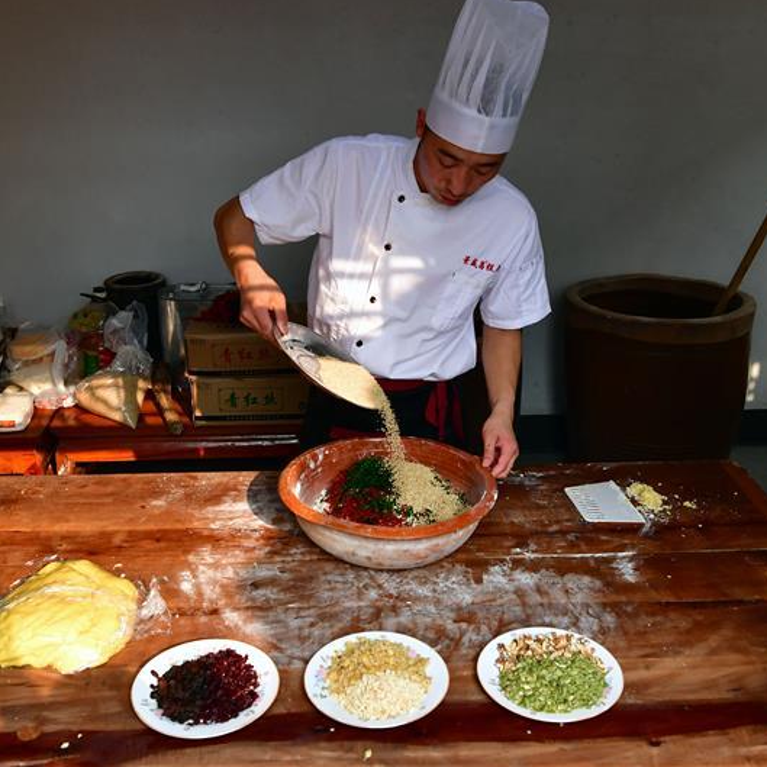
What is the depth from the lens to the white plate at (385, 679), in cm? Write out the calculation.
Edge pixels: (302, 679), (450, 679)
Actual span across the line of sight: about 28.2 cm
Span in pixels = 450 - 302 = 148 px
Focal length: about 920 px
Distance = focal length * actual span / span in pixels = 920 * 28.2 / 148 = 175.3 cm
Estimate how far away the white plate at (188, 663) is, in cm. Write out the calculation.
Edge pixels: (131, 706), (279, 672)
Actual span across the line of sight: about 28.5 cm
Span in pixels = sqrt((279 - 131)^2 + (706 - 672)^2) = 152 px
Distance = focal length * actual span / span in pixels = 920 * 28.5 / 152 = 172.5 cm
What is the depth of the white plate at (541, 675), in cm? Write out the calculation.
Edge pixels: (475, 664), (624, 686)
Actual span across the line of sight: about 29.0 cm
Span in pixels = sqrt((624 - 475)^2 + (686 - 664)^2) = 151 px
Distance = focal length * actual span / span in pixels = 920 * 29.0 / 151 = 176.7 cm
